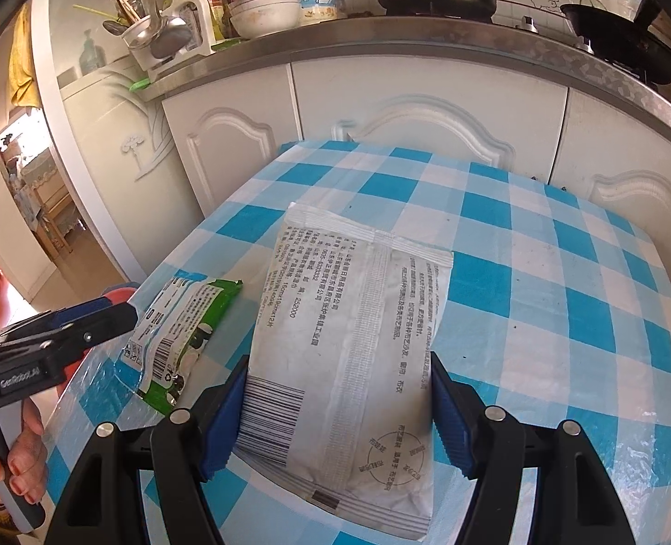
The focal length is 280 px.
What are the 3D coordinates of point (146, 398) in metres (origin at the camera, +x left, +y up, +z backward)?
(0.137, -0.088, -0.155)

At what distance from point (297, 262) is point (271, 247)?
13.0 centimetres

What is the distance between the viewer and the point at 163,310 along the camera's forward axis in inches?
7.72

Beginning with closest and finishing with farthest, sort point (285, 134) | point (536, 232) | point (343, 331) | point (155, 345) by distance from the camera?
point (343, 331) < point (155, 345) < point (536, 232) < point (285, 134)

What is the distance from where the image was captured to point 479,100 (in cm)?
29.0

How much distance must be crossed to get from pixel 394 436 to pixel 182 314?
17.6cm

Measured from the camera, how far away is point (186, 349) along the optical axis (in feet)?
0.57

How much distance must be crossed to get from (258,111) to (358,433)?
0.53 meters

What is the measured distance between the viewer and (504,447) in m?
0.05

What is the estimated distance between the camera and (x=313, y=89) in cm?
38.3

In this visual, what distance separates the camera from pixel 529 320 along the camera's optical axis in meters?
0.17

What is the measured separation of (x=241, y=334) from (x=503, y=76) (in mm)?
411

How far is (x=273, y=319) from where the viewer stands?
4.45 inches

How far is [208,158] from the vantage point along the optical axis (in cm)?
59.2

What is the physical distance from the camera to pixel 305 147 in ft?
1.38

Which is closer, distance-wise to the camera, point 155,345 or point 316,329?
point 316,329

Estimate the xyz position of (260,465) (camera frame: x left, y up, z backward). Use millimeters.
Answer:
(28, -69, -82)

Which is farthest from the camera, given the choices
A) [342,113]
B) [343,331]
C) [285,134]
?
[285,134]

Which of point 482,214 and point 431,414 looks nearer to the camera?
point 431,414

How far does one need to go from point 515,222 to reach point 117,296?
0.56m

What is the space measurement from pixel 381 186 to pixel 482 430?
0.29 meters

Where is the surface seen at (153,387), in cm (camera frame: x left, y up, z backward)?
(13.1, -8.0, -16.0)

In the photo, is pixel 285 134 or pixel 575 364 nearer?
pixel 575 364
